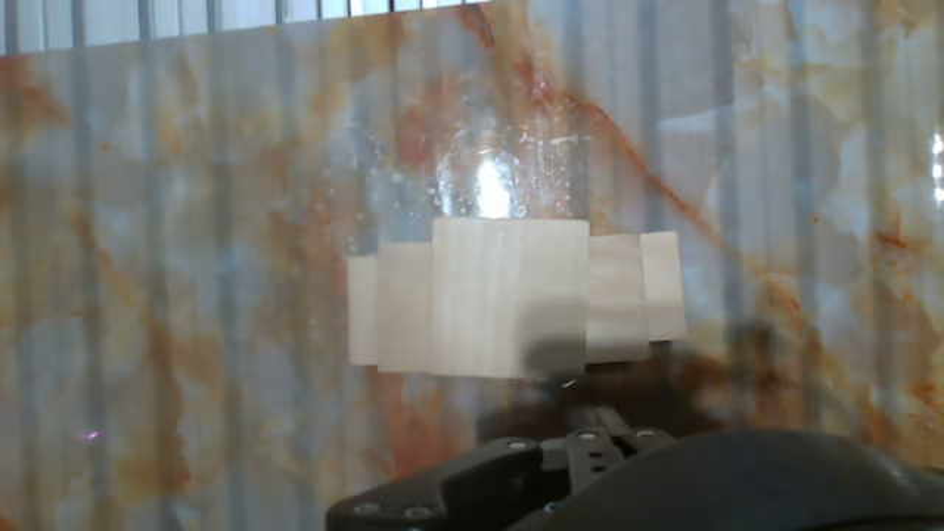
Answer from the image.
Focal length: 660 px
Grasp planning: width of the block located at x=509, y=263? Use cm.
Just about 5.8 cm.
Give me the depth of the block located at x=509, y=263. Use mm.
It's roughly 249 mm from the lens.
